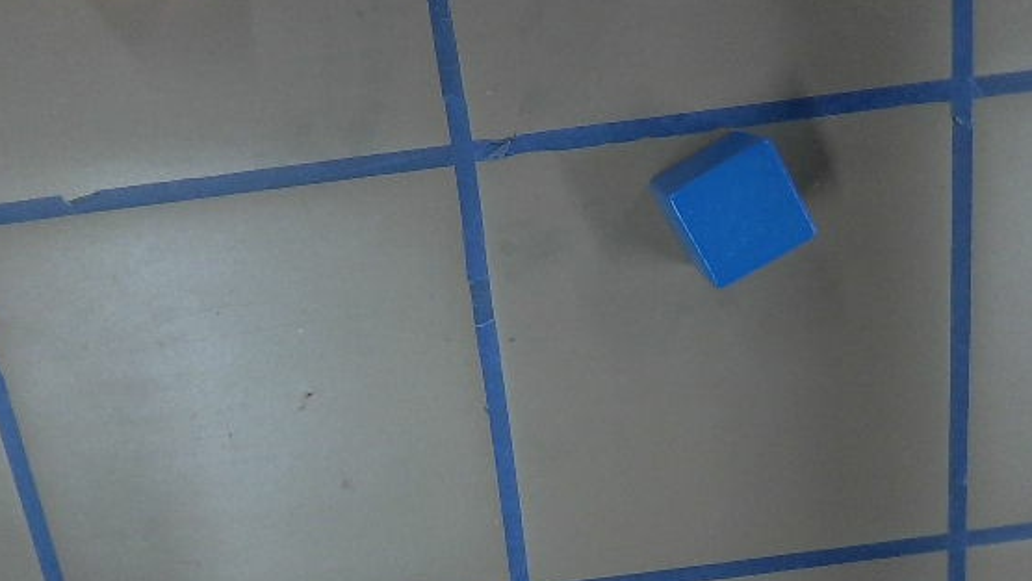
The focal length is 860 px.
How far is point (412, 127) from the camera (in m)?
0.40
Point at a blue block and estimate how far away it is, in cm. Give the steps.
Position in the image: (732, 203)
Edges: (703, 151), (767, 262)
Size in the image = sqrt((767 - 703)^2 + (262 - 151)^2) = 128 px
Physical size: about 5.9 cm
Distance = focal length * physical size / size in the image = 860 * 5.9 / 128 = 39.6 cm
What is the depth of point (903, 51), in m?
0.40
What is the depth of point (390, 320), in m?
0.43
